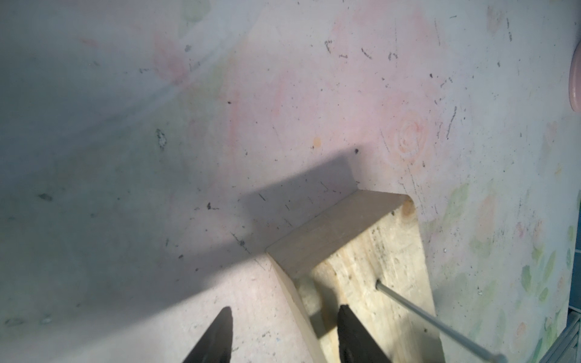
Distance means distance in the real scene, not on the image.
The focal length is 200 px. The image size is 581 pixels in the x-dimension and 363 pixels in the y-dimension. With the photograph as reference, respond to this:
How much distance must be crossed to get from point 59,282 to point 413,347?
0.182 metres

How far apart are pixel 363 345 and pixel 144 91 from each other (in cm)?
12.6

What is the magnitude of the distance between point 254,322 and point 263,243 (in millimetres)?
44

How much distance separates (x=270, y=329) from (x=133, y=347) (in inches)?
2.78

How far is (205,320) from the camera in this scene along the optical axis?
0.109 m

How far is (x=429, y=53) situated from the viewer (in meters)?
0.159

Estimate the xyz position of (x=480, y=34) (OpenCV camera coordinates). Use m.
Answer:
(0.175, -0.134, 0.182)

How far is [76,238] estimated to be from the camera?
0.276 ft

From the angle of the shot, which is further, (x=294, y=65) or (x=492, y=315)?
(x=492, y=315)

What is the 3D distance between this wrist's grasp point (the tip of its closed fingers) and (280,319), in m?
0.040

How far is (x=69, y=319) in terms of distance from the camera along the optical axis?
8.6 cm

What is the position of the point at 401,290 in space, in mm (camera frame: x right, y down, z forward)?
(65, 49, 112)

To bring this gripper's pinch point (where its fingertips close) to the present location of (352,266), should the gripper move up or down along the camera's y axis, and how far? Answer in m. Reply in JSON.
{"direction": "up", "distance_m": 0.018}

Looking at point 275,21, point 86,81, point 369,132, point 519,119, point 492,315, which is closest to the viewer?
point 86,81

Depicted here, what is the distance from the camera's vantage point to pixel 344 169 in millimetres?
136

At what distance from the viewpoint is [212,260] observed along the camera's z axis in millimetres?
107

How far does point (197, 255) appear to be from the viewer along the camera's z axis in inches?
4.11

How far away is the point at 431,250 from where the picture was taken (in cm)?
18.8

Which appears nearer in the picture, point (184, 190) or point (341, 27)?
point (184, 190)

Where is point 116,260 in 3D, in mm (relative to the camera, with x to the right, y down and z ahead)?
(-75, 27, 91)

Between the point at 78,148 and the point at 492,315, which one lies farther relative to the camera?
the point at 492,315

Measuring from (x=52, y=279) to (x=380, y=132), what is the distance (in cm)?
19.0

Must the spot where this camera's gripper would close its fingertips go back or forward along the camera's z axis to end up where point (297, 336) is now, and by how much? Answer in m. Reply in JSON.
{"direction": "forward", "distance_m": 0.040}

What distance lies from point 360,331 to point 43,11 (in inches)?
6.27

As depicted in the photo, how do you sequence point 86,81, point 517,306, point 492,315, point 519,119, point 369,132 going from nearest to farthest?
point 86,81, point 369,132, point 519,119, point 492,315, point 517,306

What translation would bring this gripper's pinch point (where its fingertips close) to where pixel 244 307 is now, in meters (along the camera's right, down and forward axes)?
(-0.023, 0.010, 0.022)

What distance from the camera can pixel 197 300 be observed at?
0.349 feet
